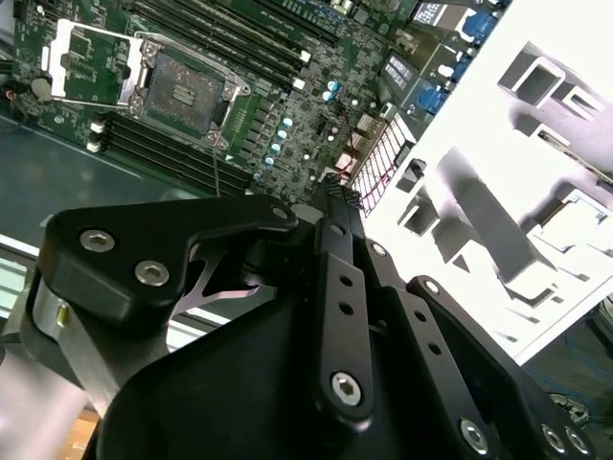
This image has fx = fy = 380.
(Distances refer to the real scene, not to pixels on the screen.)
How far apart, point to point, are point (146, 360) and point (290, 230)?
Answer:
I get 55 mm.
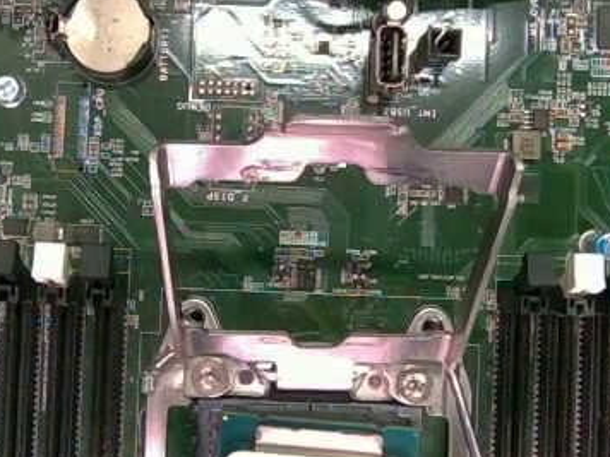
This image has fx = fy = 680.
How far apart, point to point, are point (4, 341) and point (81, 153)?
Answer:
I get 47 mm.
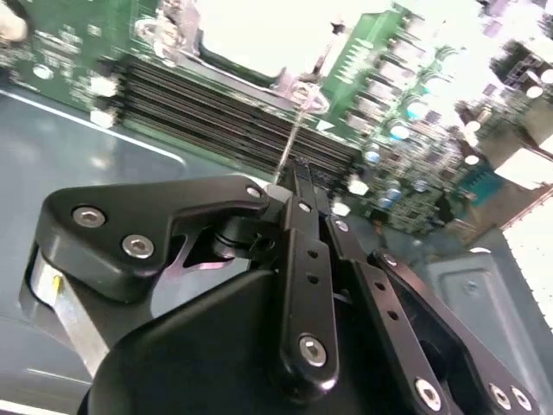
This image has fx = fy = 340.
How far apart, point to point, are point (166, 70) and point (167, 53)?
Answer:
I get 11 mm.
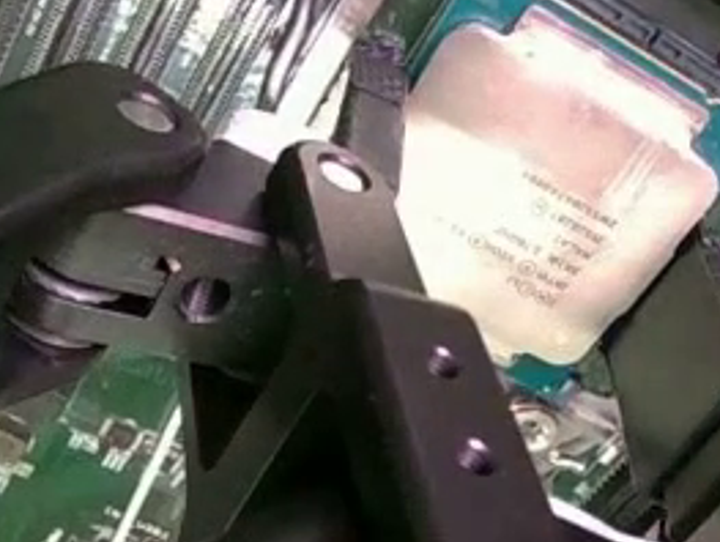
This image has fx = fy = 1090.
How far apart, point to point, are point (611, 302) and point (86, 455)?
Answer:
I get 99 mm.
